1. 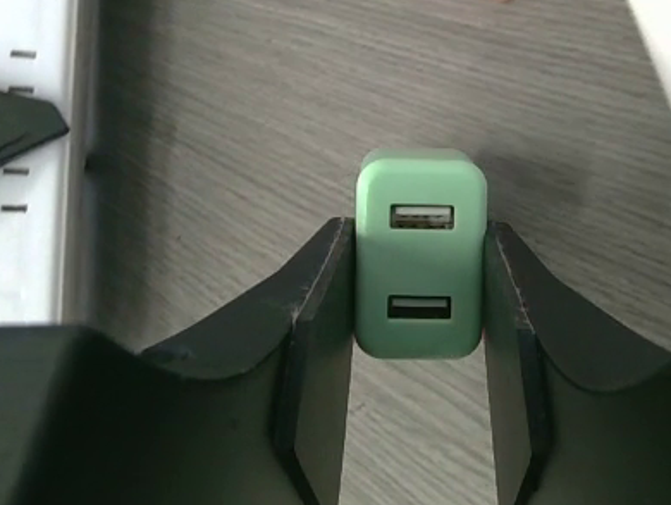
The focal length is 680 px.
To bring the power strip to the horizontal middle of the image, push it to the right.
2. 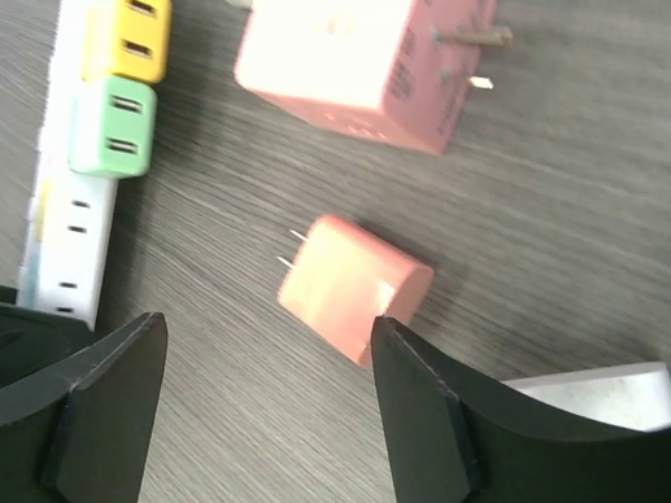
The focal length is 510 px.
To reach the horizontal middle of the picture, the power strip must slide right.
